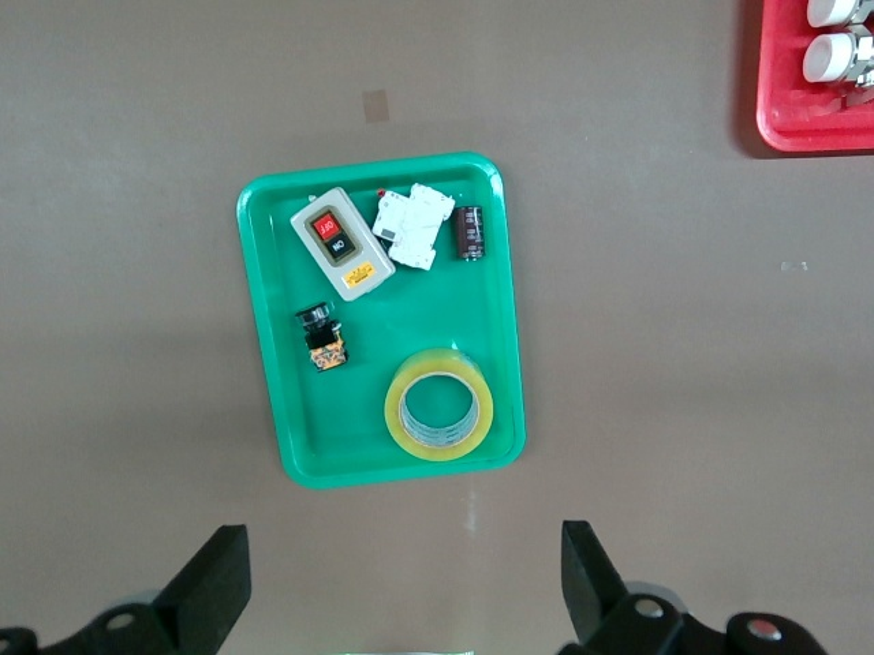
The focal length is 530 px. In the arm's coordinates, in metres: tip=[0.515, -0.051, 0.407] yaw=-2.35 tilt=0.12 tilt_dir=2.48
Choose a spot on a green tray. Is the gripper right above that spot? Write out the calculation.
Green tray: at (451, 306)
Where the gripper would land: (426, 310)
Error right in the image ~ 0.027 m
Error up in the image ~ 0.004 m
Image right, in the arm's axes = (cos(yaw), sin(yaw)) = (cos(-2.35), sin(-2.35)) = (-0.703, -0.711)
Image up, in the arm's axes = (-sin(yaw), cos(yaw)) = (0.711, -0.703)
Move = error right * image right + error up * image up = 0.027 * (-0.703, -0.711) + 0.004 * (0.711, -0.703) = (-0.016, -0.022) m
New position = tip + move = (0.515, -0.051) + (-0.016, -0.022) = (0.499, -0.073) m
Distance to move = sqrt((-0.016)**2 + (-0.022)**2) = 0.027 m
Lined up (within 0.02 m)? 0.027 >= 0.02, so no
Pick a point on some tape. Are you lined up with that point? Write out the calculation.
Tape: at (439, 444)
Where the gripper would land: (426, 310)
Error right in the image ~ 0.010 m
Error up in the image ~ -0.134 m
Image right, in the arm's axes = (cos(yaw), sin(yaw)) = (cos(-2.35), sin(-2.35)) = (-0.703, -0.711)
Image up, in the arm's axes = (-sin(yaw), cos(yaw)) = (0.711, -0.703)
Move = error right * image right + error up * image up = 0.010 * (-0.703, -0.711) + (-0.134) * (0.711, -0.703) = (-0.102, 0.087) m
New position = tip + move = (0.515, -0.051) + (-0.102, 0.087) = (0.413, 0.036) m
Distance to move = sqrt((-0.102)**2 + 0.087**2) = 0.134 m
Lined up (within 0.02 m)? 0.134 >= 0.02, so no
